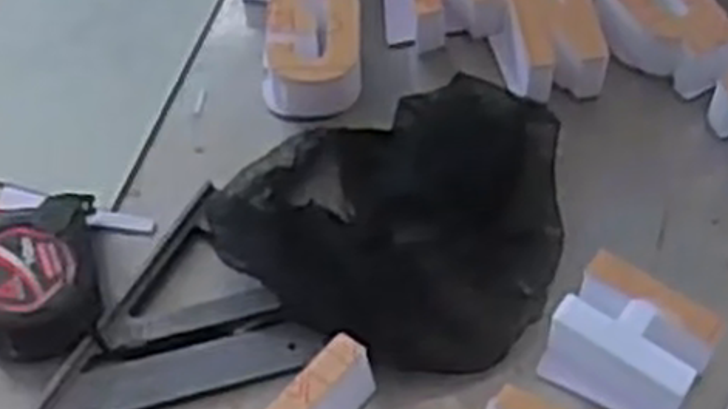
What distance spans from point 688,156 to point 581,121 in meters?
0.075

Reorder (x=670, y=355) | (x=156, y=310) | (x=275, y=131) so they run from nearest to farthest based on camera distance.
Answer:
1. (x=670, y=355)
2. (x=156, y=310)
3. (x=275, y=131)

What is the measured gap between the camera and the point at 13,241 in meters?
0.713

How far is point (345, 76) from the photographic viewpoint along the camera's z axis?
775mm

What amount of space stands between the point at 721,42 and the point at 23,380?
46.4 centimetres

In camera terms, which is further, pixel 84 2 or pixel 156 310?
pixel 84 2

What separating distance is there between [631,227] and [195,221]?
26.7cm

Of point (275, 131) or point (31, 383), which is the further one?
point (275, 131)

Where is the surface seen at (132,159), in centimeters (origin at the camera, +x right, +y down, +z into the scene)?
(-14.3, -2.8, 78.4)

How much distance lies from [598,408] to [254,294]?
20.7 centimetres

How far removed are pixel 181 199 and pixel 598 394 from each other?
11.14 inches

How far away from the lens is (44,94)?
81.6 cm

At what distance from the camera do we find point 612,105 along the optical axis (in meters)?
0.811

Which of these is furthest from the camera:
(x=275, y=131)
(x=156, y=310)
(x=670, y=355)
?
(x=275, y=131)

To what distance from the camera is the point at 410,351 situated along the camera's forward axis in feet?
2.313

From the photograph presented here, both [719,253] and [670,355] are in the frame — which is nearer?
[670,355]

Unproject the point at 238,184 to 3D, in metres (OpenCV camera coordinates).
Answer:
(-0.075, -0.012, 0.754)

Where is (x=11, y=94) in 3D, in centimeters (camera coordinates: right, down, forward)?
(-22.5, -7.1, 81.7)

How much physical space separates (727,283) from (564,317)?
0.396 feet

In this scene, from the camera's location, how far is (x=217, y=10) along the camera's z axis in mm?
848

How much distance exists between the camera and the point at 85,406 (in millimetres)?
692

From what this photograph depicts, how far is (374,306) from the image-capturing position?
2.338ft

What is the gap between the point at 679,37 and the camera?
0.769m
